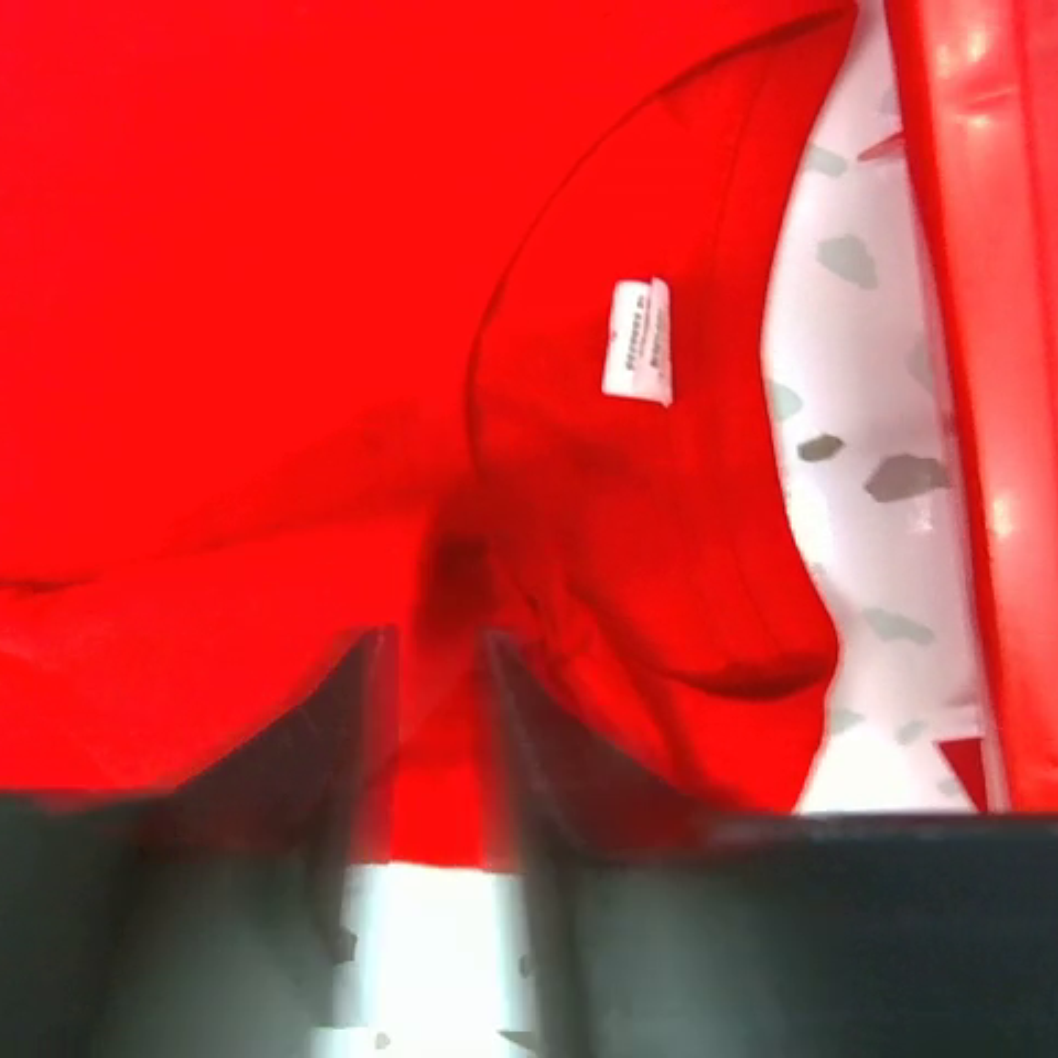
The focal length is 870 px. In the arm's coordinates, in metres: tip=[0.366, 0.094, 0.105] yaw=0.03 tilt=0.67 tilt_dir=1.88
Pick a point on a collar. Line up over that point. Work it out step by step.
Collar: pixel (686, 508)
Spot straight below the gripper: (507, 533)
Offset right in the picture ≈ 0.046 m
Offset up in the picture ≈ 0.009 m
Picture right, in the arm's axes = (cos(yaw), sin(yaw)) = (cos(0.03), sin(0.03)) = (1.000, 0.030)
Picture up, in the arm's axes = (-sin(yaw), cos(yaw)) = (-0.030, 1.000)
Move = offset right × picture right + offset up × picture up = 0.046 × (1.000, 0.030) + 0.009 × (-0.030, 1.000) = (0.046, 0.010) m
Target = tip + move = (0.366, 0.094) + (0.046, 0.010) = (0.412, 0.104) m
Distance to move = √(0.046² + 0.010²) = 0.047 m
Lined up to begin with (within 0.02 m)? 0.047 ≥ 0.02, so no
